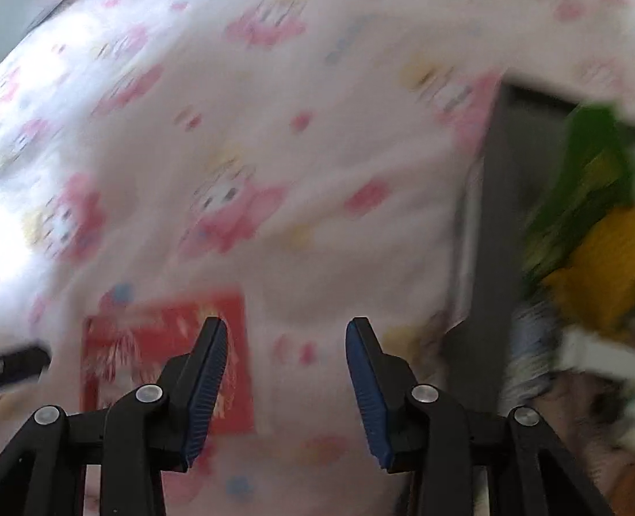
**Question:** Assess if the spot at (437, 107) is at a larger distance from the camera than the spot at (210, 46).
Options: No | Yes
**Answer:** No

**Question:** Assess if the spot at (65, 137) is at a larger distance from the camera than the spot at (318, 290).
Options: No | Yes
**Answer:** Yes

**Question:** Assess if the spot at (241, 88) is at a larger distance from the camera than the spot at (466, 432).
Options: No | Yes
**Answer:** Yes

